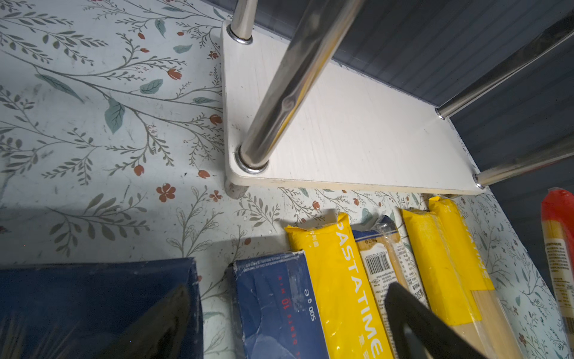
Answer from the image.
Input: closer to camera: the spot at (216, 163) or the spot at (319, 335)?
Output: spot at (319, 335)
Input: Find the depth of the spot at (246, 187). Measure in inches.
Output: 8.3
Input: The spot at (296, 267) is how far from the camera (inches)?
Output: 7.3
